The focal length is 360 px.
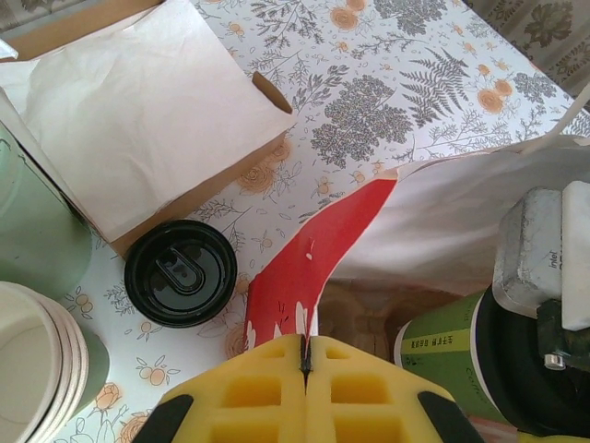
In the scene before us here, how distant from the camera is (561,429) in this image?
0.154 meters

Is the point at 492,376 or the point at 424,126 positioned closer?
the point at 492,376

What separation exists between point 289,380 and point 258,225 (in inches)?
11.81

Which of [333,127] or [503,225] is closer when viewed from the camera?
[503,225]

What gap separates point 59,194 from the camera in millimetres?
264

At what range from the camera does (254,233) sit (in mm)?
362

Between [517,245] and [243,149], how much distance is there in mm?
251

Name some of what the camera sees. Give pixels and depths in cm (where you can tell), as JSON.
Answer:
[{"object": "lidded green cup", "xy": [442, 356], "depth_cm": 21.0}, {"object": "loose black lid", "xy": [180, 273], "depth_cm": 31.3}, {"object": "red-and-white bag", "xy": [322, 248]}]

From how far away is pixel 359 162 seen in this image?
421mm

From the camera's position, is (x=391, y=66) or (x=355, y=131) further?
(x=391, y=66)

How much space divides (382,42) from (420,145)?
0.546 feet

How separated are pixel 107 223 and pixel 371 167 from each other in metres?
0.283

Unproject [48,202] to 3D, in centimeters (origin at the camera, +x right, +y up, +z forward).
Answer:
(-16.5, 1.3, 23.5)

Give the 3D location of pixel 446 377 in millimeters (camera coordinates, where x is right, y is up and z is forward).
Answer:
(86, -90, 207)

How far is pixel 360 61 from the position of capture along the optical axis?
478mm

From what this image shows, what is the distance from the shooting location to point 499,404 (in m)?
0.168

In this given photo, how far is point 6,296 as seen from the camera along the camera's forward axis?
16.3cm

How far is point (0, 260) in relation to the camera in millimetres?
209
